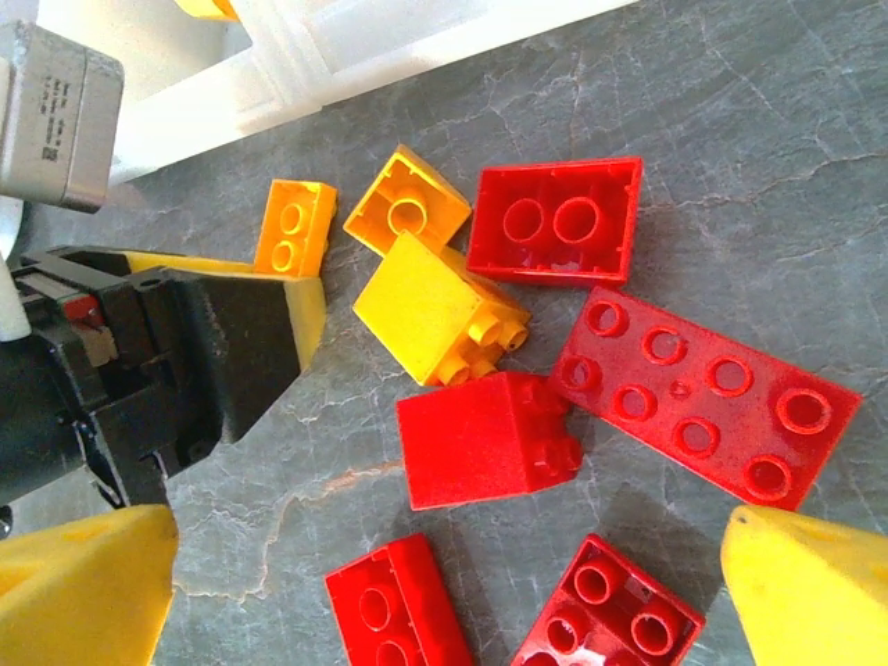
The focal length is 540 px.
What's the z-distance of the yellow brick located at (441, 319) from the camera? roughly 15.6 cm
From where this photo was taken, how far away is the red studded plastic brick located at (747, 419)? roughly 12.0 cm
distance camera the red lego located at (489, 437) roughly 14.3 cm
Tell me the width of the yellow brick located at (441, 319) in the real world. roughly 3.3 cm
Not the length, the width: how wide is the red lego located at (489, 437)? roughly 3.1 cm
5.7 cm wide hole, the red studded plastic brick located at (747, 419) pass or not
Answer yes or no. yes
